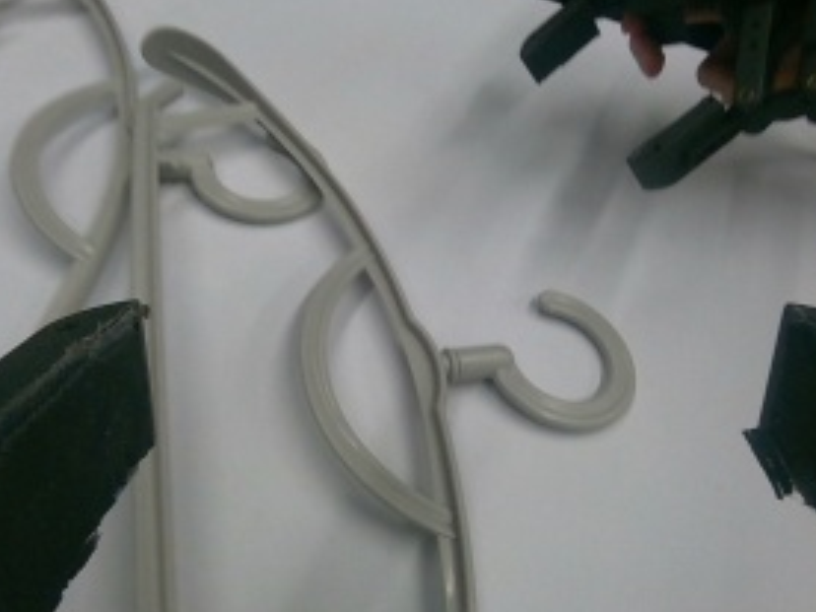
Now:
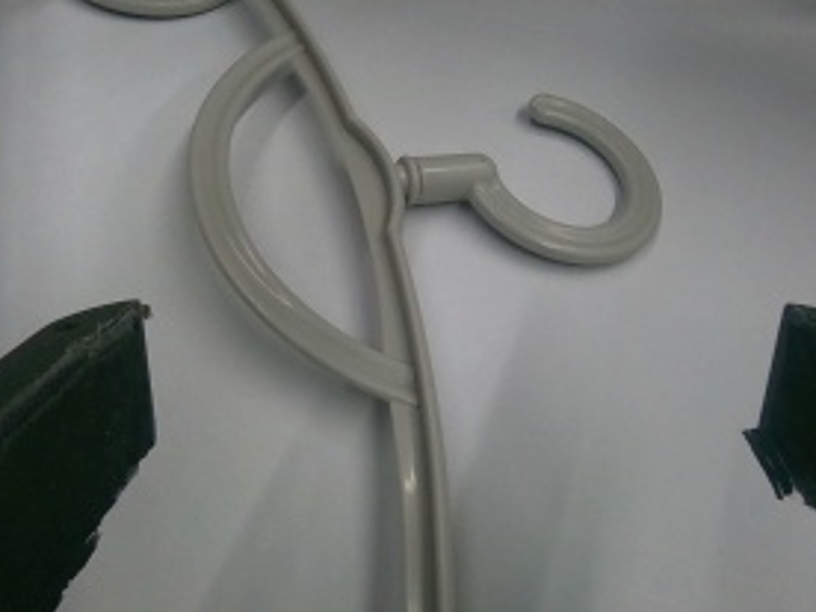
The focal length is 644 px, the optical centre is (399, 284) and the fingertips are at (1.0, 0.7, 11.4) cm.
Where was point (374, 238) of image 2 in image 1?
[425, 411]
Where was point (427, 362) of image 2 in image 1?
[463, 506]
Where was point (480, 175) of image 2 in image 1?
[501, 363]
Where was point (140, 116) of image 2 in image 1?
[256, 306]
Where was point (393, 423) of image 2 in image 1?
[439, 550]
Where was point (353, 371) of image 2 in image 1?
[411, 513]
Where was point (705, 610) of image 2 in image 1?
out of view
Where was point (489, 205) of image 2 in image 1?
[507, 385]
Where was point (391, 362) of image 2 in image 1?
[438, 507]
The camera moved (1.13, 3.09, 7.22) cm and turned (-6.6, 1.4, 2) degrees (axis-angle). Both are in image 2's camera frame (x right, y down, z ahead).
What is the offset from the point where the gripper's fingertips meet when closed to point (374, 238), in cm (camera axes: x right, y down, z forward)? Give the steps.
In image 1: (425, 411)
Lens distortion: small
Corrected for the turn = (425, 411) rotated by (6.6, -1.4, -2) degrees = (412, 335)
Shift in y = 335 - 238 = 97 px
Pixels from centre = 335 - 284 = 51 px
Depth = (focal length * move down - pixels from centre * move ahead) / shift = (644 * 3.09 - 51 * 7.22) / 97 = (1989.96 - 368.22) / 97 = 1621.74 / 97 = 16.7 cm
Right of the camera = (x - centre x) * depth / focal length = (374 - 399) * 16.7 / 644 = -0.6 cm
Down from the camera = (y - centre y) * depth / focal length = (238 - 284) * 16.7 / 644 = -1.2 cm
From the fingertips = (right, down, depth) - fingertips = (-0.6, -1.2, 16.7) - (1.0, 0.7, 11.4) = (-1.6, -1.9, 5.3) cm
Between the fingers? no
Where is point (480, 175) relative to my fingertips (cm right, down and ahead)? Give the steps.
In image 1: (501, 363)
Lens distortion: small
Corrected for the turn = (501, 363) rotated by (6.6, -1.4, -2) degrees = (486, 285)
Shift in y = 285 - 175 = 110 px
Pixels from centre = 285 - 284 = 1 px
Depth = (focal length * move down - pixels from centre * move ahead) / shift = (644 * 3.09 - 1 * 7.22) / 110 = (1989.96 - 7.22) / 110 = 1982.74 / 110 = 18.0 cm
Right of the camera = (x - centre x) * depth / focal length = (480 - 399) * 18.0 / 644 = 2.3 cm
Down from the camera = (y - centre y) * depth / focal length = (175 - 284) * 18.0 / 644 = -3.0 cm
From the fingertips = (right, down, depth) - fingertips = (2.3, -3.0, 18.0) - (1.0, 0.7, 11.4) = (1.3, -3.7, 6.6) cm
Between the fingers? no
